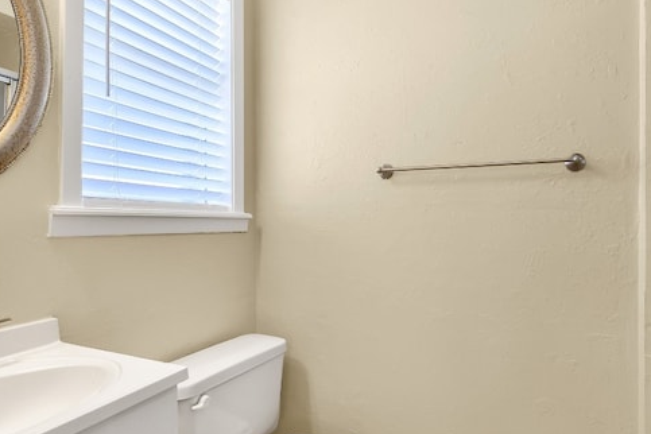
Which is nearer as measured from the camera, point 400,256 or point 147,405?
point 147,405

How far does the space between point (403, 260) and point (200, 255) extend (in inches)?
27.4

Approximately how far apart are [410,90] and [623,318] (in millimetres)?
959

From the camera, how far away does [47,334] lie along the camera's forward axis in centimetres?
112

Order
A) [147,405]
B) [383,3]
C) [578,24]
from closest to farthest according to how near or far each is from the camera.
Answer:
[147,405]
[578,24]
[383,3]

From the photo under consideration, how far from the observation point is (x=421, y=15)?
1.49 m

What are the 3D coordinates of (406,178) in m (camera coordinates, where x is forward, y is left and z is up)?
(1.52, -0.28, 0.13)

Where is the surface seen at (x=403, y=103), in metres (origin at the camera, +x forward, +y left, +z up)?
(1.52, -0.27, 0.39)

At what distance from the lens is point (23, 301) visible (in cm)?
109

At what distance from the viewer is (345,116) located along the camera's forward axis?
163cm

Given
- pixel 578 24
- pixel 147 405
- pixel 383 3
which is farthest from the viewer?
pixel 383 3

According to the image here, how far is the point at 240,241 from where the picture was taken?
175 centimetres

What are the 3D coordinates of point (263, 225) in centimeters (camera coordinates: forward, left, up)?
(181, 24, -3)

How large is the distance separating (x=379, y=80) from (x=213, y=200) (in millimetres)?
734

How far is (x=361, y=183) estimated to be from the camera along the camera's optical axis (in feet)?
5.26

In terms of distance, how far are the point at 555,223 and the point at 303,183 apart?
89 centimetres

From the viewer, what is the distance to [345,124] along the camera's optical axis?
1.63m

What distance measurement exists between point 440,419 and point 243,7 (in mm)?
1656

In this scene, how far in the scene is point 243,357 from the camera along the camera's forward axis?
56.3 inches

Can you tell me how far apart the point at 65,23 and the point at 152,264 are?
2.22ft

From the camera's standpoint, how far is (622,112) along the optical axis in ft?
3.97

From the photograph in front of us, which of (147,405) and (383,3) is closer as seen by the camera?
(147,405)

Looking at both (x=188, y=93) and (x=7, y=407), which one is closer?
(x=7, y=407)
